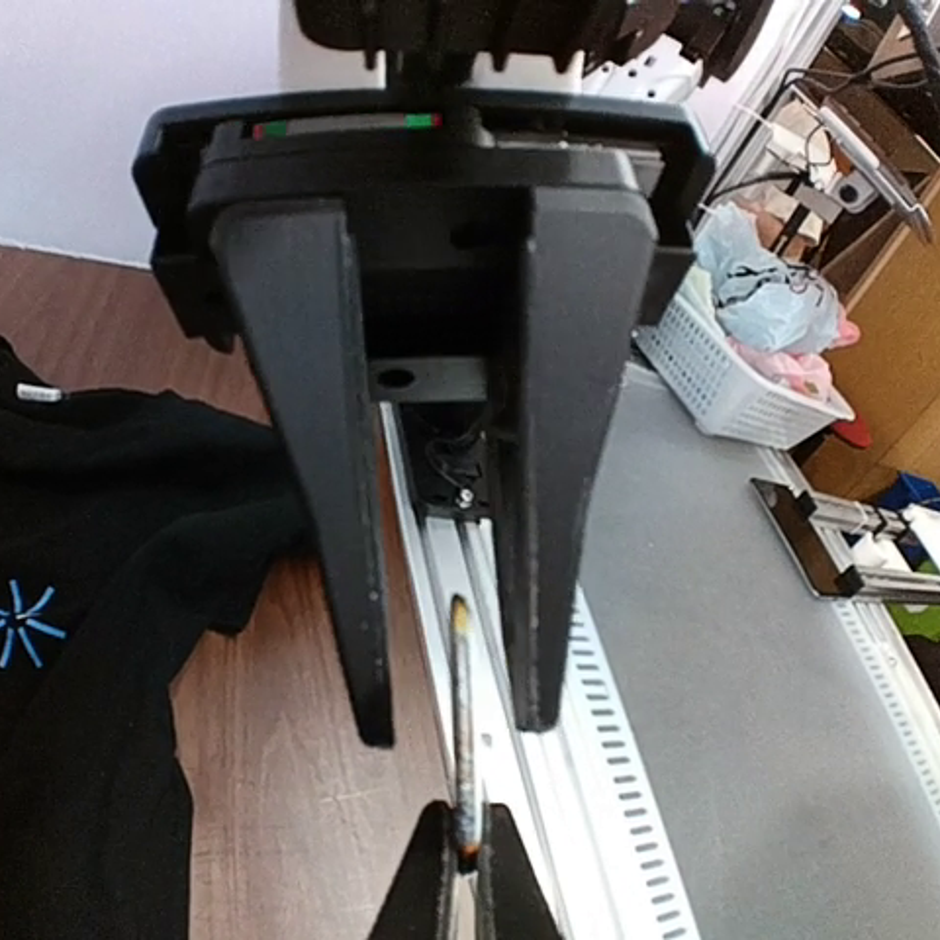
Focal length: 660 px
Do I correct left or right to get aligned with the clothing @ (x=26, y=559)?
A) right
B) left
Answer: B)
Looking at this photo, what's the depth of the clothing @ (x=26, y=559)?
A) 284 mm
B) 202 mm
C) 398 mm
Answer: A)
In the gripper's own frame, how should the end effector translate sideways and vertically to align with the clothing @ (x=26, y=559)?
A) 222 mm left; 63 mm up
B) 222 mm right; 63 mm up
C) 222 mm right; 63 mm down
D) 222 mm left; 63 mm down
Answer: D)
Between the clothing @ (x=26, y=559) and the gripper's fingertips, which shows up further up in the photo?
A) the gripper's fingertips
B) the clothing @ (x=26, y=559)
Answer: B)
